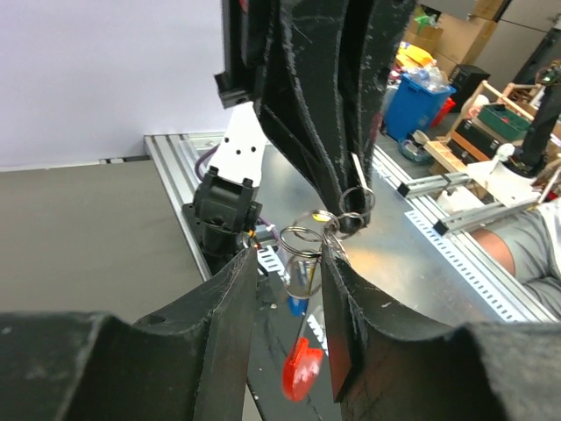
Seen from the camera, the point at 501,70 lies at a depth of 364.2cm.
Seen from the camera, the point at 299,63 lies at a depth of 12.0cm.
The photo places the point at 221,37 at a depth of 64.3cm.
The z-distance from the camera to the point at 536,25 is 333.8cm.
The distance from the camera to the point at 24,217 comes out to 49.9cm.
